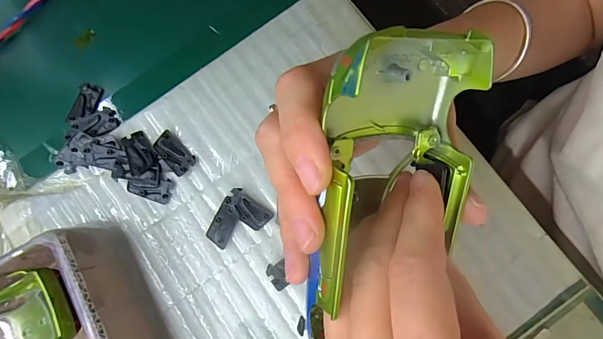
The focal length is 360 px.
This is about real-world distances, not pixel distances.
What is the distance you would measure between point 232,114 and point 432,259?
19.5cm

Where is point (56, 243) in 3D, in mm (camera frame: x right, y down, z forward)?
(-144, 44, 214)

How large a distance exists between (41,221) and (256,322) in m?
0.17

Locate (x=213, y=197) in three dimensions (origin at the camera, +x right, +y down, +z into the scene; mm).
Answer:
(-63, 20, 258)

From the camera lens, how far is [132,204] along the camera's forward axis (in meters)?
0.26

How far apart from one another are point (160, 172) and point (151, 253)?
5.8 centimetres

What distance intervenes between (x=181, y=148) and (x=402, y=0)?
67.3 centimetres

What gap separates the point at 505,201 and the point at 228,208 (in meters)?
0.19

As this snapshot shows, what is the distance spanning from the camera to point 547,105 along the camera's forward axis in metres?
0.33

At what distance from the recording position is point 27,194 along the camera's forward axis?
10.43 inches

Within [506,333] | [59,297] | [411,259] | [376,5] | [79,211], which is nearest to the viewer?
[411,259]

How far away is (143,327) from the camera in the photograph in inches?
9.38

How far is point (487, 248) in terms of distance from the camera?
240mm

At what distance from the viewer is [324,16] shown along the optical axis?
0.28 meters

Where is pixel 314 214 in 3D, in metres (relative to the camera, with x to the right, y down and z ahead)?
(0.004, 0.014, 0.116)

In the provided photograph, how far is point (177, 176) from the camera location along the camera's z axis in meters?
0.26

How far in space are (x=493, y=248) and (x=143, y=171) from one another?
246 millimetres

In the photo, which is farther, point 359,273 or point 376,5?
point 376,5

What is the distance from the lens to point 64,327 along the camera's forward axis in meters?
0.20

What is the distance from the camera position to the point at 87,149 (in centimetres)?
26.4

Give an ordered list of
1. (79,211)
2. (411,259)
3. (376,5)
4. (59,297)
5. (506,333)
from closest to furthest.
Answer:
(411,259) → (59,297) → (506,333) → (79,211) → (376,5)

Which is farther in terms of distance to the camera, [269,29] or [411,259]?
[269,29]

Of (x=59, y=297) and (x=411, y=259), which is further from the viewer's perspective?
(x=59, y=297)
